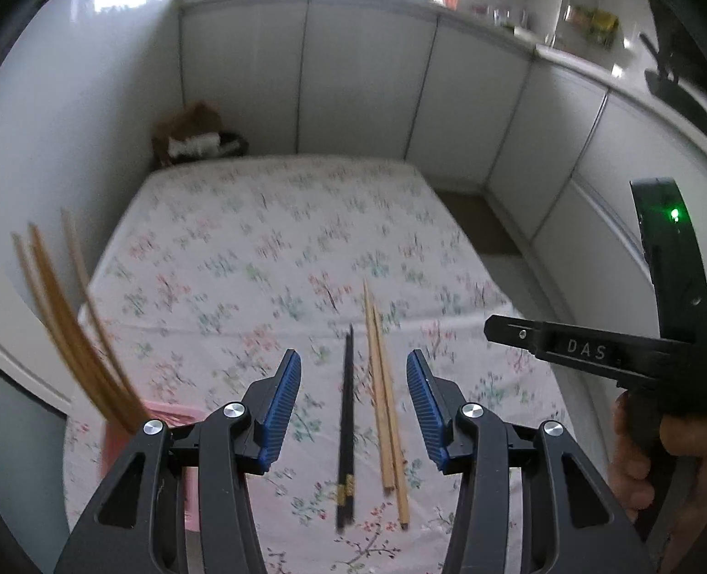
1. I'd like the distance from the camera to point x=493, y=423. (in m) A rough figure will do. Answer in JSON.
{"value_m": 0.07}
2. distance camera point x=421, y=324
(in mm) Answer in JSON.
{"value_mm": 322}
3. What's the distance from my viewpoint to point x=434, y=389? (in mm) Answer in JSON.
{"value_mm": 90}
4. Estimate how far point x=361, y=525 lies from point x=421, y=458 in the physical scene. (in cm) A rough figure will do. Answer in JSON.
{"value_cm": 8}
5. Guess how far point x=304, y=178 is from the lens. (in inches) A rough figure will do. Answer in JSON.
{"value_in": 19}
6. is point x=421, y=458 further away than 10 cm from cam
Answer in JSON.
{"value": true}
